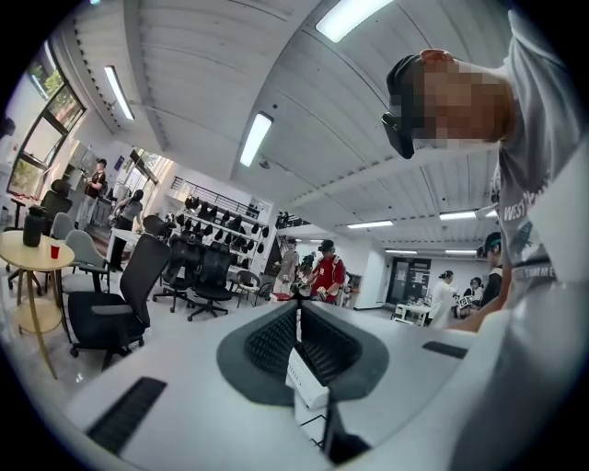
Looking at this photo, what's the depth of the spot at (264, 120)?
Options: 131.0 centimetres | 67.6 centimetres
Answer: 131.0 centimetres
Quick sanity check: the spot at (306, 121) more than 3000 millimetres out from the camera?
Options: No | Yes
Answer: No
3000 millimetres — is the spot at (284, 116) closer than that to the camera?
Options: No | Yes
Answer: Yes
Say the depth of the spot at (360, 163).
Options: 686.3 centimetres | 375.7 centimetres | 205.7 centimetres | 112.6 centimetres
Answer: 205.7 centimetres
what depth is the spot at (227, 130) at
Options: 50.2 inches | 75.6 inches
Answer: 75.6 inches
